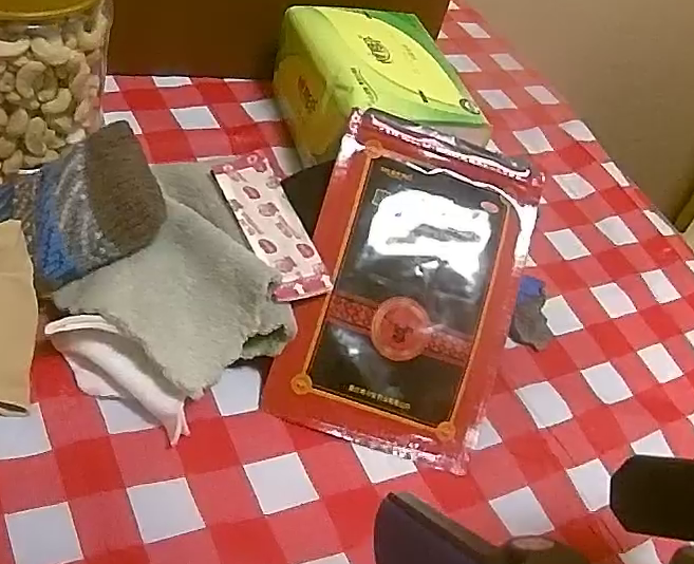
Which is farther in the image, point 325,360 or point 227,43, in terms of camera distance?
point 227,43

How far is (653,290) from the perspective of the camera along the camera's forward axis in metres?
0.540

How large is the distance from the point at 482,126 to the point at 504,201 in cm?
8.6

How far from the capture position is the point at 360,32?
19.73 inches

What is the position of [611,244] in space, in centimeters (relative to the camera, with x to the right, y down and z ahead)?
(19.8, -2.8, 56.4)

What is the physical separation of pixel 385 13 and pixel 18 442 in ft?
1.245

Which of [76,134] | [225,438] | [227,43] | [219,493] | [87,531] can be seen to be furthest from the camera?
[227,43]

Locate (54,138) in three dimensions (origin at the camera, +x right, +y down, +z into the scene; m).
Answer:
(-0.165, -0.084, 0.425)

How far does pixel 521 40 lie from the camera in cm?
125.4

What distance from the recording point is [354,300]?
1.270ft

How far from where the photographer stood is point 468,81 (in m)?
0.674

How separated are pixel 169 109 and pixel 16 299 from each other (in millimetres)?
234

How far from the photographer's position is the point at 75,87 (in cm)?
40.9

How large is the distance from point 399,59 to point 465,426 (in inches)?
9.22

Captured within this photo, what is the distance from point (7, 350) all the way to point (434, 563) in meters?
0.270

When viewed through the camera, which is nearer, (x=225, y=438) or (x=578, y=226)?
(x=225, y=438)

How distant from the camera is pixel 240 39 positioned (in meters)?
0.550

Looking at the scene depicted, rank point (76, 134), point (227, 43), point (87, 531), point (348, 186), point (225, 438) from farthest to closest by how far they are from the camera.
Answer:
point (227, 43)
point (76, 134)
point (348, 186)
point (225, 438)
point (87, 531)

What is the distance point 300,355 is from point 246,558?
103 mm

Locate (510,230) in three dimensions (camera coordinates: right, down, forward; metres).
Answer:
(0.086, -0.027, 0.407)

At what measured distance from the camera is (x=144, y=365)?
1.116 feet

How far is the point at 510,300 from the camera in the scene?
40.2 centimetres

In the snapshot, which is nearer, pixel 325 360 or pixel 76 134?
pixel 325 360
